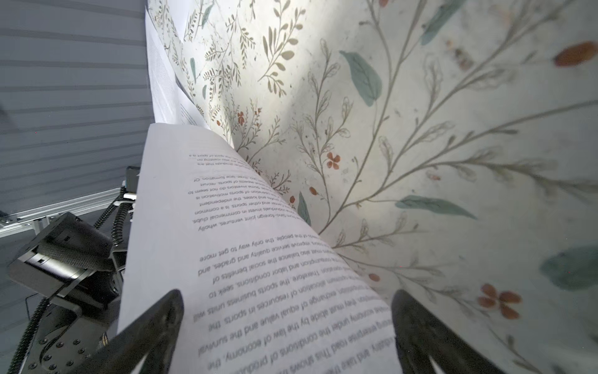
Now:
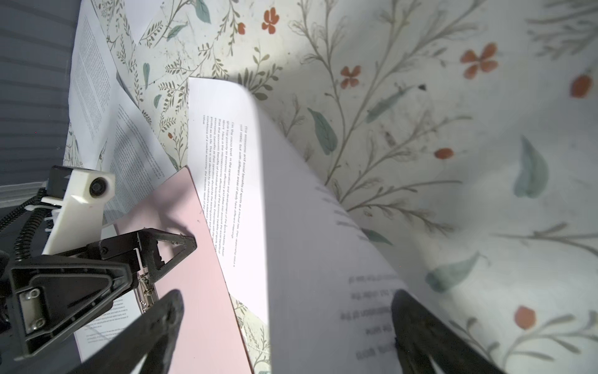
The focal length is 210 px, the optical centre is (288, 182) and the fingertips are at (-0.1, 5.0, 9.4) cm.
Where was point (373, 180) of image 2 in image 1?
[439, 128]
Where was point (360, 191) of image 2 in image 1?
[419, 146]
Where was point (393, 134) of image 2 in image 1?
[468, 50]
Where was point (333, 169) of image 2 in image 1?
[379, 124]
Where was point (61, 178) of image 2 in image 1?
[134, 176]
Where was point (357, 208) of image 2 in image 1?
[416, 171]
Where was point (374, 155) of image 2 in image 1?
[439, 91]
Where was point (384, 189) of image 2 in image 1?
[458, 139]
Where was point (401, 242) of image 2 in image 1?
[490, 214]
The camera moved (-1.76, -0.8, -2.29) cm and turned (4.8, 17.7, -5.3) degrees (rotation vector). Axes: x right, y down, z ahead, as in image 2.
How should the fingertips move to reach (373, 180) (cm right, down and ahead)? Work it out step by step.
In image 1: (439, 128)
Lens distortion: small, but non-square pixels can throw off triangulation
Depth by eye ≈ 13.5 cm
Right of the camera = (x - centre x) · depth / focal length = (373 - 288) · 13.5 / 210 = 5.5 cm
Down from the camera = (y - centre y) · depth / focal length = (180 - 182) · 13.5 / 210 = -0.1 cm
From the fingertips = (right, down, depth) - fingertips = (5.5, -0.1, 13.5) - (-0.1, 5.0, 9.4) = (5.6, -5.1, 4.1) cm
Is that point where the fingertips would close? no
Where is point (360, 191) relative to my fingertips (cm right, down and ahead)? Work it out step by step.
In image 1: (419, 146)
Lens distortion: small
With the camera's turn undone = (419, 146) rotated by (-4.8, -17.7, 5.3) degrees = (342, 175)
Shift in x = 342 - 360 = -18 px
Pixels from centre = 342 - 288 = 54 px
Depth = (focal length · move right - pixels from centre · move ahead) / shift = (210 · (-1.76) - 54 · (-2.29)) / (-18) = (-369.6 - (-123.66)) / (-18) = -245.94 / (-18) = 13.7 cm
Right of the camera = (x - centre x) · depth / focal length = (360 - 288) · 13.7 / 210 = 4.7 cm
Down from the camera = (y - centre y) · depth / focal length = (191 - 182) · 13.7 / 210 = 0.6 cm
From the fingertips = (right, down, depth) - fingertips = (4.7, 0.6, 13.7) - (-0.1, 5.0, 9.4) = (4.8, -4.4, 4.3) cm
Is that point where the fingertips would close? no
